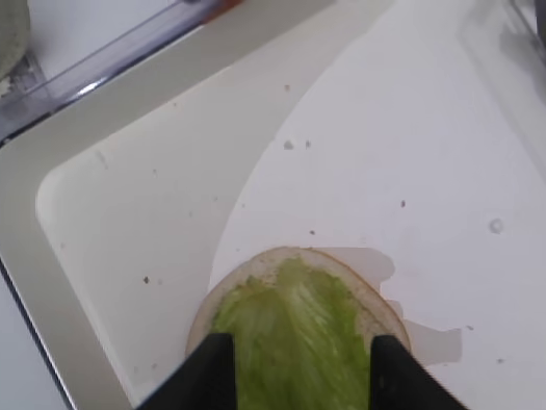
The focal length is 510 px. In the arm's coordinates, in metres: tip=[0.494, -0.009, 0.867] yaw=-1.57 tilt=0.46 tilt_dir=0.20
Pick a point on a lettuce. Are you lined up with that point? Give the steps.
Lettuce: at (299, 387)
Going straight down, the gripper lands at: (317, 315)
Gap right in the image ~ -0.006 m
Gap up in the image ~ -0.025 m
Image right, in the arm's axes = (cos(yaw), sin(yaw)) = (cos(-1.57), sin(-1.57)) = (0.001, -1.000)
Image up, in the arm's axes = (-sin(yaw), cos(yaw)) = (1.000, 0.001)
Move = gap right * image right + gap up * image up = -0.006 * (0.001, -1.000) + (-0.025) * (1.000, 0.001) = (-0.025, 0.006) m
Goal = tip + move = (0.494, -0.009) + (-0.025, 0.006) = (0.469, -0.003) m
Distance to move = sqrt((-0.025)**2 + 0.006**2) = 0.026 m
Lined up (within 0.02 m)? 0.026 >= 0.02, so no
